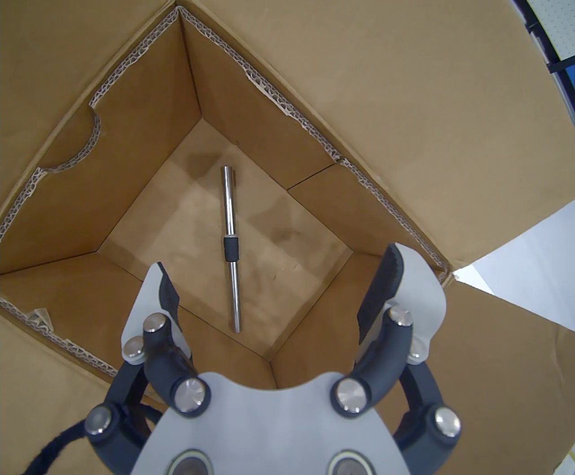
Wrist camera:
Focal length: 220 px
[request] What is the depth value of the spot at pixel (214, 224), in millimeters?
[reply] 293
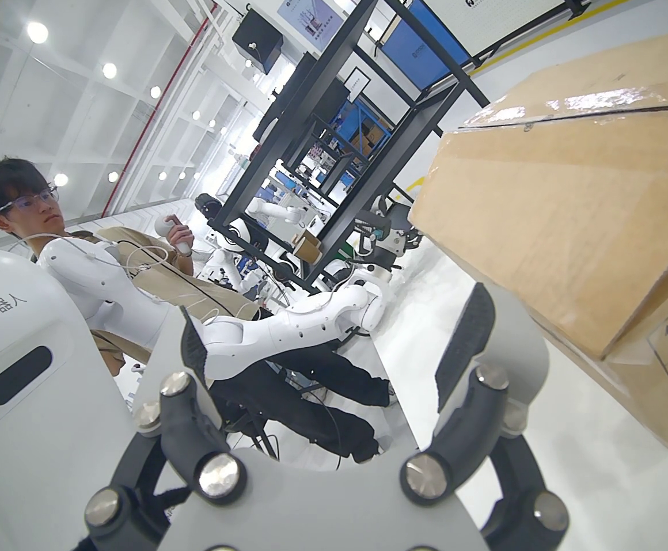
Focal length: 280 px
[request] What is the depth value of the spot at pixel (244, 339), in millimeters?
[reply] 559
